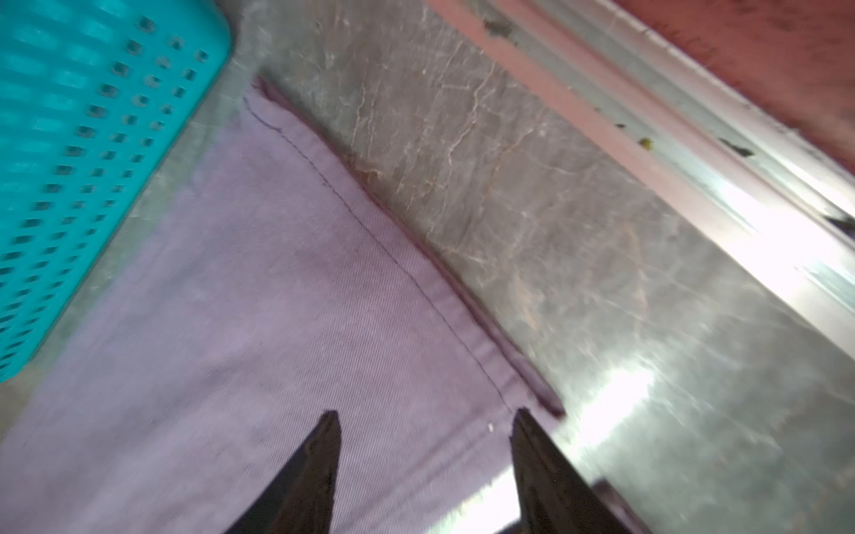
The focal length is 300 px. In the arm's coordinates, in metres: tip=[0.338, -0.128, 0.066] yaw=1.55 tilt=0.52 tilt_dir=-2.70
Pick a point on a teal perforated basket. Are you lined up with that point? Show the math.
Teal perforated basket: at (111, 67)
Where the gripper would land: (451, 373)
Gap right in the picture ≈ -0.133 m
Gap up in the picture ≈ 0.125 m
Picture right, in the arm's axes = (cos(yaw), sin(yaw)) = (cos(1.55), sin(1.55)) = (0.021, 1.000)
Picture up, in the arm's axes = (-sin(yaw), cos(yaw)) = (-1.000, 0.021)
Move = gap right * picture right + gap up * picture up = -0.133 * (0.021, 1.000) + 0.125 * (-1.000, 0.021) = (-0.128, -0.130) m
New position = tip + move = (0.338, -0.128) + (-0.128, -0.130) = (0.210, -0.258) m
Length of the move = sqrt((-0.128)^2 + (-0.130)^2) = 0.182 m
Lined up (within 0.02 m)? 0.182 >= 0.02, so no
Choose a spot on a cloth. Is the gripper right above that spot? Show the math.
Cloth: at (280, 310)
Where the gripper would land: (451, 373)
Gap right in the picture ≈ -0.096 m
Gap up in the picture ≈ 0.025 m
Picture right, in the arm's axes = (cos(yaw), sin(yaw)) = (cos(1.55), sin(1.55)) = (0.021, 1.000)
Picture up, in the arm's axes = (-sin(yaw), cos(yaw)) = (-1.000, 0.021)
Move = gap right * picture right + gap up * picture up = -0.096 * (0.021, 1.000) + 0.025 * (-1.000, 0.021) = (-0.027, -0.095) m
New position = tip + move = (0.338, -0.128) + (-0.027, -0.095) = (0.311, -0.223) m
Length of the move = sqrt((-0.027)^2 + (-0.095)^2) = 0.099 m
Lined up (within 0.02 m)? 0.099 >= 0.02, so no
